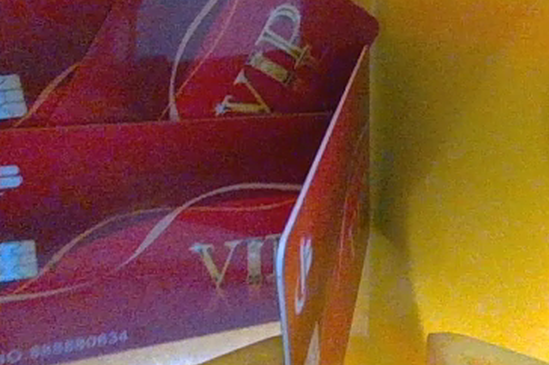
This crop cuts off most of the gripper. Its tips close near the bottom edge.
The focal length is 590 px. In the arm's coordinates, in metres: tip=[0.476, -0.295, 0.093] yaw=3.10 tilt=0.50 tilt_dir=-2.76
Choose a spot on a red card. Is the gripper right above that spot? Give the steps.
Red card: at (326, 258)
Spot straight below the gripper: (329, 319)
Gap right in the image ≈ -0.002 m
Gap up in the image ≈ 0.015 m
Image right, in the arm's axes = (cos(yaw), sin(yaw)) = (cos(3.10), sin(3.10)) = (-0.999, 0.042)
Image up, in the arm's axes = (-sin(yaw), cos(yaw)) = (-0.042, -0.999)
Move = gap right · image right + gap up · image up = -0.002 · (-0.999, 0.042) + 0.015 · (-0.042, -0.999) = (0.001, -0.015) m
Target = tip + move = (0.476, -0.295) + (0.001, -0.015) = (0.477, -0.310) m
Distance to move = √(0.001² + (-0.015)²) = 0.015 m
Lined up (within 0.02 m)? 0.015 < 0.02, so yes
